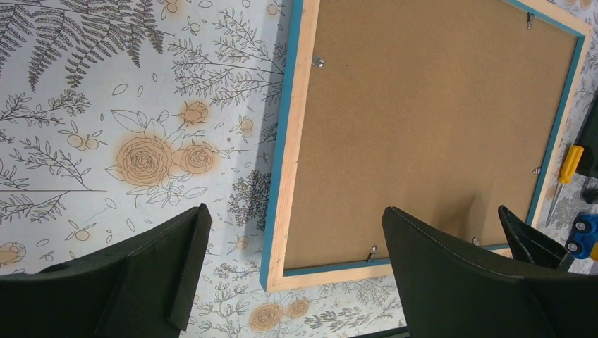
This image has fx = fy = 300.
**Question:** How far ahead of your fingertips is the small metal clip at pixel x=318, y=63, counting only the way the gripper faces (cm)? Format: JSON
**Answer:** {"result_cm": 16.8}

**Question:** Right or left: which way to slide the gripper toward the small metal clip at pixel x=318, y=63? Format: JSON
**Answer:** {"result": "right"}

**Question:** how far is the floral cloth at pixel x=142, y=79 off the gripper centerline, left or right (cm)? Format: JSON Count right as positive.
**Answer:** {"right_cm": -11.7}

